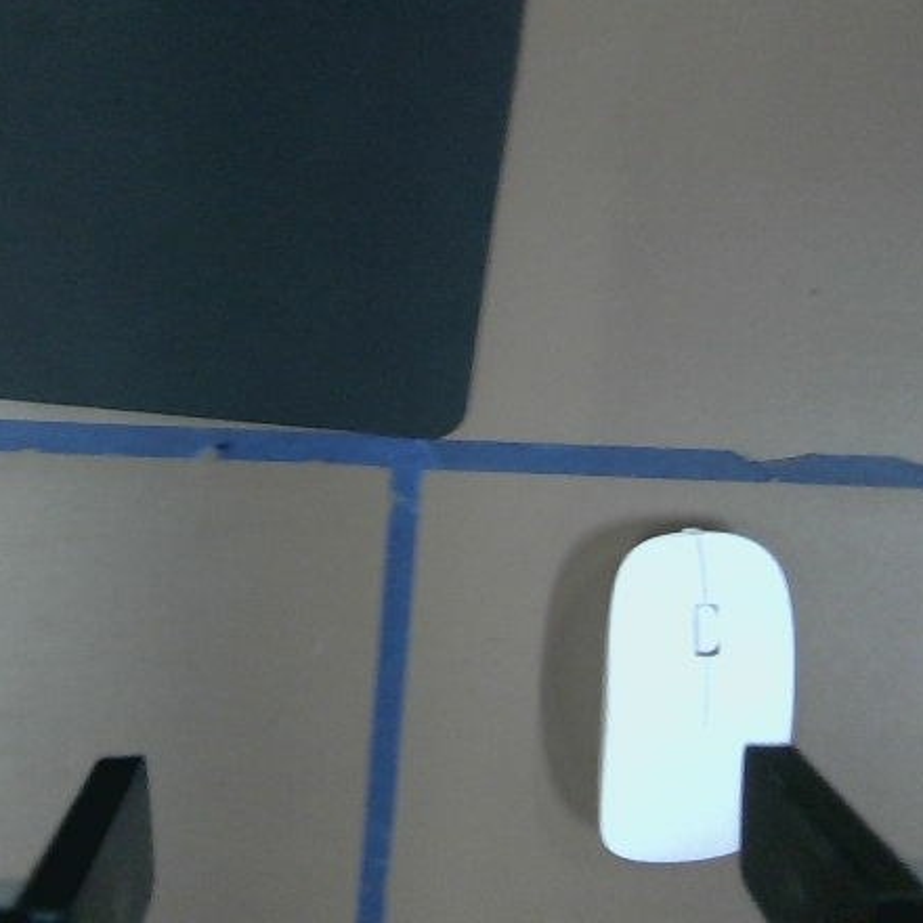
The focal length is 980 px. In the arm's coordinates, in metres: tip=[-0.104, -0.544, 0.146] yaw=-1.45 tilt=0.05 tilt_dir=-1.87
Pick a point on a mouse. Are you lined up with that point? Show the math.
Mouse: at (701, 640)
Going straight down, the gripper lands at: (387, 544)
Offset right in the image ≈ 0.093 m
Offset up in the image ≈ -0.029 m
Image right, in the arm's axes = (cos(yaw), sin(yaw)) = (cos(-1.45), sin(-1.45)) = (0.121, -0.993)
Image up, in the arm's axes = (-sin(yaw), cos(yaw)) = (0.993, 0.121)
Move = offset right × image right + offset up × image up = 0.093 × (0.121, -0.993) + (-0.029) × (0.993, 0.121) = (-0.018, -0.096) m
Goal = tip + move = (-0.104, -0.544) + (-0.018, -0.096) = (-0.122, -0.640) m
Length of the move = √((-0.018)² + (-0.096)²) = 0.098 m
Lined up (within 0.02 m)? 0.098 ≥ 0.02, so no
